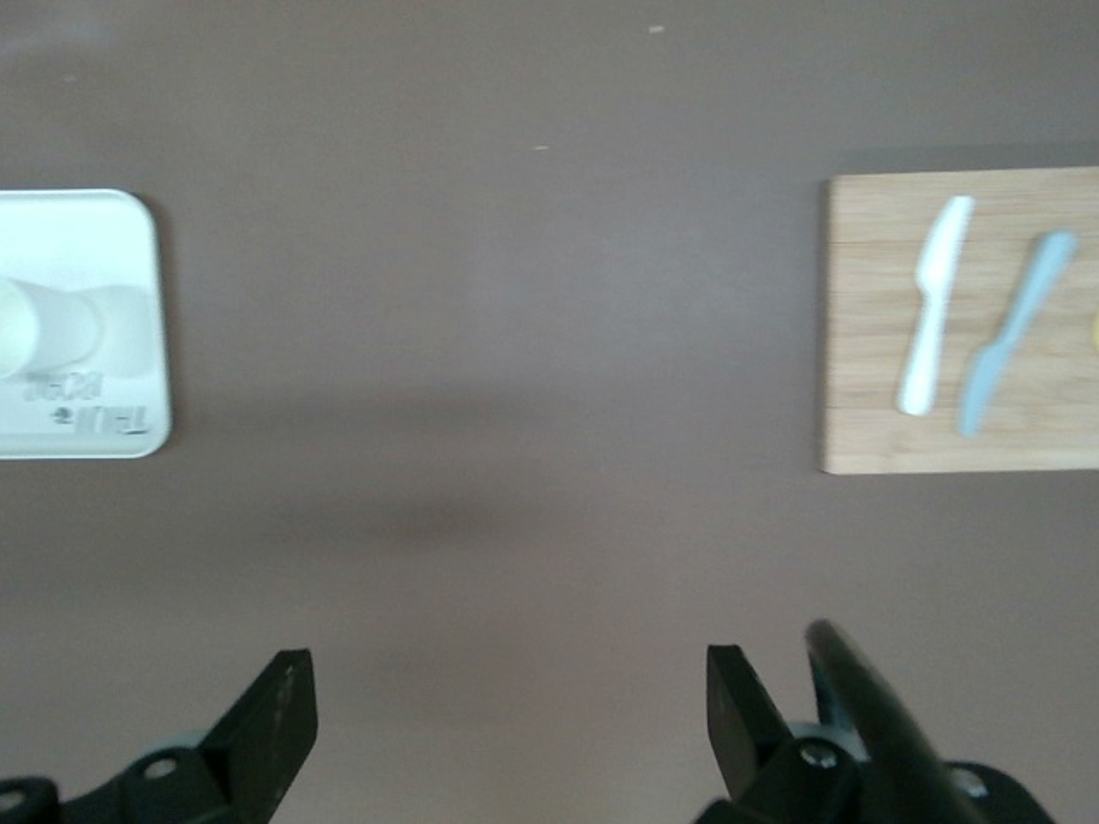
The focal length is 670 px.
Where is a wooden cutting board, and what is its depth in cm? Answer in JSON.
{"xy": [1039, 424], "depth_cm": 53.5}
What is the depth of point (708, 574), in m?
0.57
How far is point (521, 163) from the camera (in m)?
0.53
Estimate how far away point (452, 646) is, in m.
0.58
